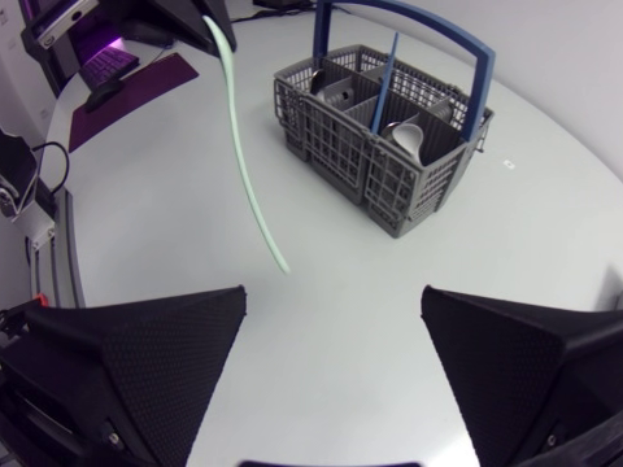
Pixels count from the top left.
Of the two, pixel (x=373, y=387) and pixel (x=313, y=151), the farther is pixel (x=313, y=151).
From the lens, pixel (x=504, y=71) is about 20 inches away.
Measured from the camera, pixel (x=384, y=269) is 12 inches away.
The depth of pixel (x=288, y=104) exceeds that of pixel (x=223, y=419) by 4 inches.
From the lens, pixel (x=522, y=170) is about 15 inches away.
